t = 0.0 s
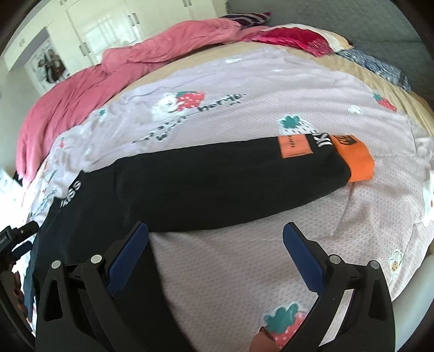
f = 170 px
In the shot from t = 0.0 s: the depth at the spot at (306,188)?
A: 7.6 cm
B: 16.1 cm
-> B
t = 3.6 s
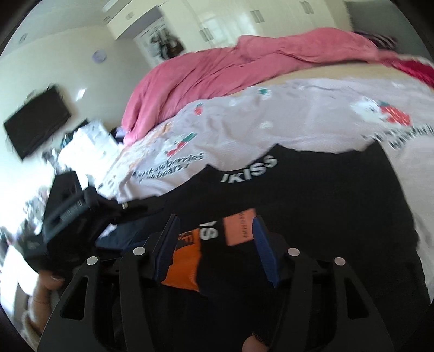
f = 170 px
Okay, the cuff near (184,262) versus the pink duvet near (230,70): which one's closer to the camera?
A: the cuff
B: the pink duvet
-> A
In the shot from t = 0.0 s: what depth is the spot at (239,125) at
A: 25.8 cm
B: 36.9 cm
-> A
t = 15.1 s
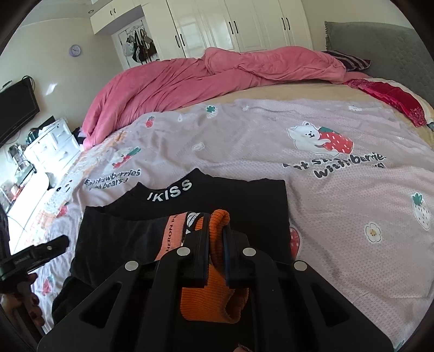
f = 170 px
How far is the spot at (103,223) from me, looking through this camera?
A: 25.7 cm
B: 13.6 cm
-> A
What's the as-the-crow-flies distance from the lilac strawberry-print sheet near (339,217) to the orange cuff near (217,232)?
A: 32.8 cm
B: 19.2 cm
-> B
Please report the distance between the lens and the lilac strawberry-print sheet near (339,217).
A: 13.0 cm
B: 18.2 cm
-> B
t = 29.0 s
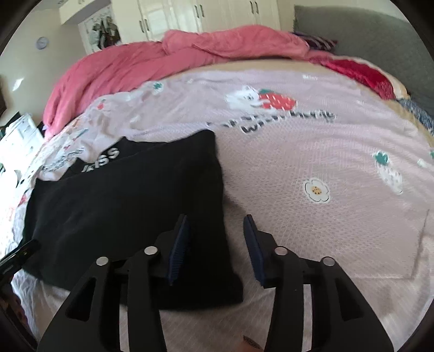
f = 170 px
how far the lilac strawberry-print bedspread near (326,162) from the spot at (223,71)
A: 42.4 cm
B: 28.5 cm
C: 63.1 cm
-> A
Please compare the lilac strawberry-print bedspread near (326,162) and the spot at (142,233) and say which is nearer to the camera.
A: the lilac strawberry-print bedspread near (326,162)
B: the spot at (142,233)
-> B
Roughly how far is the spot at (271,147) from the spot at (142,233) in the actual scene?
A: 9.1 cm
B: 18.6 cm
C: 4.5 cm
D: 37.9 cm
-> B
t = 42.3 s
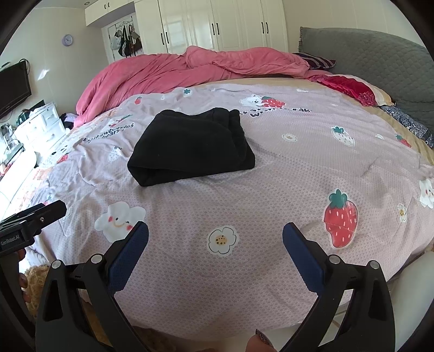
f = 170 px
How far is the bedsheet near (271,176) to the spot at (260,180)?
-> 2.0 cm
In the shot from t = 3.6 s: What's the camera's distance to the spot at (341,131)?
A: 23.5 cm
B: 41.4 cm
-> A
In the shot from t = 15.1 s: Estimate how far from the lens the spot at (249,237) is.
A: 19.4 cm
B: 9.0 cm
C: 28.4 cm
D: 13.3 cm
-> A
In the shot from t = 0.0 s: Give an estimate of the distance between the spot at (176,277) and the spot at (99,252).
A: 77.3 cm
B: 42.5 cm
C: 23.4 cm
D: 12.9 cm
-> D
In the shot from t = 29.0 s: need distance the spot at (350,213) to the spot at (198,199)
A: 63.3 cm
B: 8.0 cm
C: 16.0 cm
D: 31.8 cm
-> C
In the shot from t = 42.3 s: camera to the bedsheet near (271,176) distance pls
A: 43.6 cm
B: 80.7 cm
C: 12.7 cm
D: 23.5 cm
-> D
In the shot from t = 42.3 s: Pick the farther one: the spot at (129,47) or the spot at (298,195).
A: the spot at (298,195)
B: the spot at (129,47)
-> B
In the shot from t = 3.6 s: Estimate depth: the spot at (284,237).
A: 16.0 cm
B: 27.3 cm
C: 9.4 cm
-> A
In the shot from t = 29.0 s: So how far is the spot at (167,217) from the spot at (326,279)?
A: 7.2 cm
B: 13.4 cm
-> B
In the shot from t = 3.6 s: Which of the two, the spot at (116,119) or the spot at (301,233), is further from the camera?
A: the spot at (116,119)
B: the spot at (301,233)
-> A
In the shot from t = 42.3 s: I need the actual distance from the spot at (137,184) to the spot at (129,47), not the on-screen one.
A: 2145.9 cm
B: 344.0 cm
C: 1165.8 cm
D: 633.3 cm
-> B
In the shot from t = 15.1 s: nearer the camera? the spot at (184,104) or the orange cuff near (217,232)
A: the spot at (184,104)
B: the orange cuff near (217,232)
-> B
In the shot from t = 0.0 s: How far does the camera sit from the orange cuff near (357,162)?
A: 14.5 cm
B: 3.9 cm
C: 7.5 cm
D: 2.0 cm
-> A
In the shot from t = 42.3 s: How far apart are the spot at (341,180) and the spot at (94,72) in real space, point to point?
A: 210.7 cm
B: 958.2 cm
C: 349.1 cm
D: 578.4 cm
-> C
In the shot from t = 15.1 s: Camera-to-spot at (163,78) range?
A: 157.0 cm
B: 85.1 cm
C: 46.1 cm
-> B
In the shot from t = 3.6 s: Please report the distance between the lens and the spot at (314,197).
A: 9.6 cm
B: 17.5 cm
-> B
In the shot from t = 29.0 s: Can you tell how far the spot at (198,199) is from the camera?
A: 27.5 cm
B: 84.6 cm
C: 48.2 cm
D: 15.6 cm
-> D
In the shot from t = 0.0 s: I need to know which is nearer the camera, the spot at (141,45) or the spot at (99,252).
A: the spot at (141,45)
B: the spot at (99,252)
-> B
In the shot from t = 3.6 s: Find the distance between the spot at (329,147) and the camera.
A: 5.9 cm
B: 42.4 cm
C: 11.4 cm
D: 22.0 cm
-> D
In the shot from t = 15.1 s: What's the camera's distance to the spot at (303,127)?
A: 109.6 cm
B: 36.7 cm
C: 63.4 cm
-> B
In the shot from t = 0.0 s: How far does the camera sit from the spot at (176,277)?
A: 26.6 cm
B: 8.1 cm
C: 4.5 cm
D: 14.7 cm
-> D
